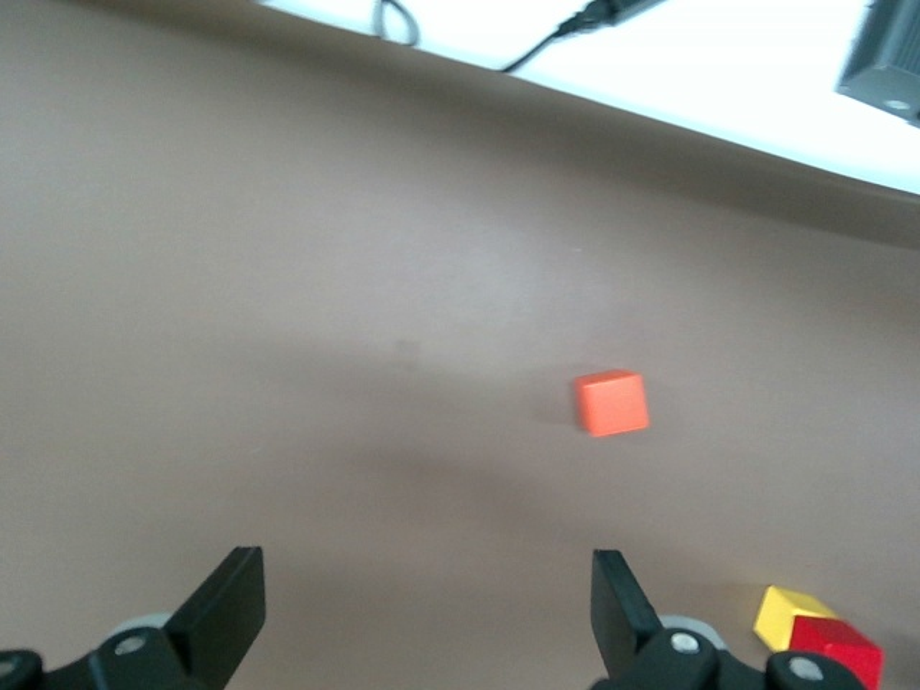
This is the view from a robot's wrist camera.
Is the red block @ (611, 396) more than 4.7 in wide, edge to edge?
No.
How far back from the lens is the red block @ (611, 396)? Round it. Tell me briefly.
Seen from the camera, the red block @ (611, 396) lies at a depth of 50 cm.
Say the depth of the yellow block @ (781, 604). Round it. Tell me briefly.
From the lens, the yellow block @ (781, 604) is about 54 cm away.
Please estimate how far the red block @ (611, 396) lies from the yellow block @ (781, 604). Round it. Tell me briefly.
A string stretched from the red block @ (611, 396) to the yellow block @ (781, 604) would measure 27 cm.
